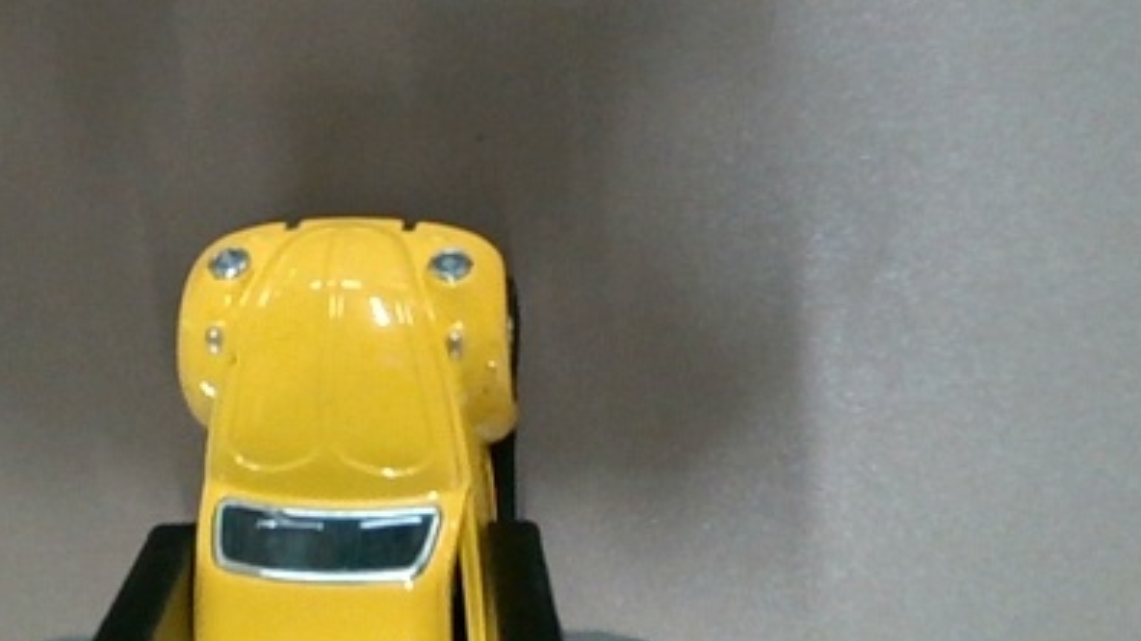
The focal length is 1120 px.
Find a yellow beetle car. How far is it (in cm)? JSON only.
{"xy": [345, 345], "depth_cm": 14.5}
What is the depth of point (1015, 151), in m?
0.148
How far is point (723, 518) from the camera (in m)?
0.160
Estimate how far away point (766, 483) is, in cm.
15.9
